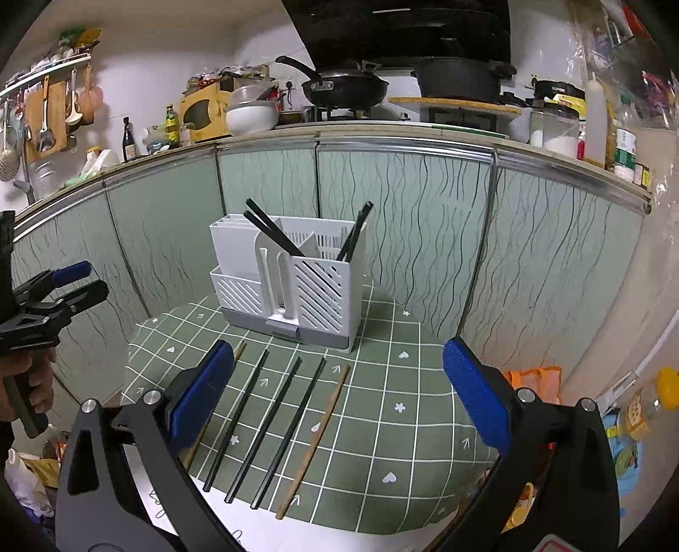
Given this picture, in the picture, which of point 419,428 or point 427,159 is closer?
point 419,428

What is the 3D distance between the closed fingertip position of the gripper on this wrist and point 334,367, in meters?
0.261

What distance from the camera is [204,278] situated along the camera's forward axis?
37.53 inches

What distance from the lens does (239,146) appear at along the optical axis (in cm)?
76.9

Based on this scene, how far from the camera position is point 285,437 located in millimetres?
268

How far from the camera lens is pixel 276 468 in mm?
234

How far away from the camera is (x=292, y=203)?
77.0 cm

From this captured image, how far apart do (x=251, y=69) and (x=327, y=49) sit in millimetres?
371

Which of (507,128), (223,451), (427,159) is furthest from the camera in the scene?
(507,128)

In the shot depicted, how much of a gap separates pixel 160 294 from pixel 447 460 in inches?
37.32

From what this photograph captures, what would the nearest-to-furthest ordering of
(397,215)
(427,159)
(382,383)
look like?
(382,383)
(427,159)
(397,215)

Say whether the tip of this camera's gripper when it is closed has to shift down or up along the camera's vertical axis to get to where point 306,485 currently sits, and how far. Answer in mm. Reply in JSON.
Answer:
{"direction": "down", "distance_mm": 202}

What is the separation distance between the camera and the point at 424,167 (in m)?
0.534

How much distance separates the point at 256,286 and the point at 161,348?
0.231 meters

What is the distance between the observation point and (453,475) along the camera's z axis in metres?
0.216

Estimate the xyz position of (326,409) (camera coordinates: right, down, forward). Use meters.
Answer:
(-0.014, 0.179, 0.307)

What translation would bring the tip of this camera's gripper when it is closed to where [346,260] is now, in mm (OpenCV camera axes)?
(10, -50, 178)

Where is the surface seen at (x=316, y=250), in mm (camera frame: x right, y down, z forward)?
(-31, -32, 398)

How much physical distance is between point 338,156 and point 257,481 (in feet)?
2.229

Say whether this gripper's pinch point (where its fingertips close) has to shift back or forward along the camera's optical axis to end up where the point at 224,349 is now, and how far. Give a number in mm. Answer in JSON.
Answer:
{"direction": "back", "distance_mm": 31}

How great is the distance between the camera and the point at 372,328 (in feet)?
1.456

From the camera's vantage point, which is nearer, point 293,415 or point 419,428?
point 419,428

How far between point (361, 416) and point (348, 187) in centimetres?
54.0

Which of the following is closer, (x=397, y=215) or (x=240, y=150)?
(x=397, y=215)

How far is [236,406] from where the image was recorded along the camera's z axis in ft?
0.999

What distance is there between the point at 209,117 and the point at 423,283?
1.159m

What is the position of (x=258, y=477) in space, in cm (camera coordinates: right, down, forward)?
(-9.1, 23.7, 22.2)
